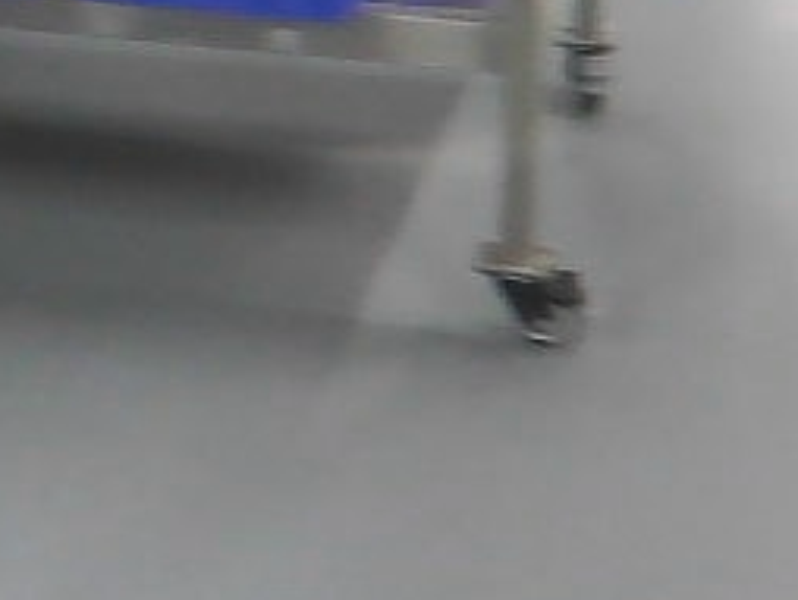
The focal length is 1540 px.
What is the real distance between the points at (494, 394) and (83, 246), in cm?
64.5
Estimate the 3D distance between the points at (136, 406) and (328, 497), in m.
0.271
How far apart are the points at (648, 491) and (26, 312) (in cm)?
80.7
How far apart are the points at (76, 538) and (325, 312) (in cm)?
52.7
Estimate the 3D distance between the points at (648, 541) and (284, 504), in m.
0.360
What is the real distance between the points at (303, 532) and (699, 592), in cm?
37.8
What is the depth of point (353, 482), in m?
1.573
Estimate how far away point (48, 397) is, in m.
1.718
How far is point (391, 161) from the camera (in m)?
2.320
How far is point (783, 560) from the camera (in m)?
1.456
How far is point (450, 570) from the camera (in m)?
1.444
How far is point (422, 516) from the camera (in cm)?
152.3
